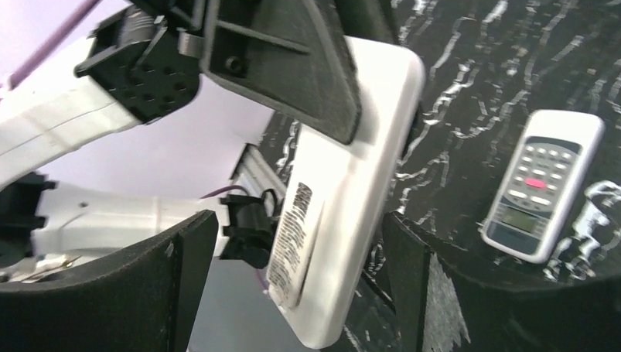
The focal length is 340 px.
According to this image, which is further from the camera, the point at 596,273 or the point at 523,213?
the point at 523,213

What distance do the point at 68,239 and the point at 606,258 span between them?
1.595 feet

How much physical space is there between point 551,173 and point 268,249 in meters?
0.324

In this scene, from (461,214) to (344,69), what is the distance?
0.969 feet

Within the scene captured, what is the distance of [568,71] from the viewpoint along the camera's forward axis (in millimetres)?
306

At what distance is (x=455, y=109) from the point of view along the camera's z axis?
38.7 centimetres

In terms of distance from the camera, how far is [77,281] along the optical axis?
7.1 centimetres

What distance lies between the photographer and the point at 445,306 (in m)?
0.078

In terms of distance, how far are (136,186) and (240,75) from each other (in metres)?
0.634

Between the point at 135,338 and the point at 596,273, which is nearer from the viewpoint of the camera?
the point at 135,338

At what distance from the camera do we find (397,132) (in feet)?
0.365

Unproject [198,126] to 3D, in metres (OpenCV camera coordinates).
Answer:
(-0.231, -0.102, 0.694)

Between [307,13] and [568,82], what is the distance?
0.306m

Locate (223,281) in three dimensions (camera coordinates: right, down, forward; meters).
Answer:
(-0.181, 0.220, 0.702)

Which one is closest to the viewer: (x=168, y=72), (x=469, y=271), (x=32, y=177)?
(x=469, y=271)

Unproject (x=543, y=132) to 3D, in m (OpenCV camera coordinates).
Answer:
(0.208, -0.039, 0.294)

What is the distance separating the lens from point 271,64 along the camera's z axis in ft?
0.441

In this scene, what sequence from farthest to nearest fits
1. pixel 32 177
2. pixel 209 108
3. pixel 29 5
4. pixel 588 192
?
pixel 209 108
pixel 29 5
pixel 32 177
pixel 588 192

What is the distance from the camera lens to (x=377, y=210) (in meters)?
0.122

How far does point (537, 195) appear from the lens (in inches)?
11.18

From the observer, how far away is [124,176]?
2.196 feet

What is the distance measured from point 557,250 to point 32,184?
497 millimetres

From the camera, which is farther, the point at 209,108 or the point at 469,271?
the point at 209,108
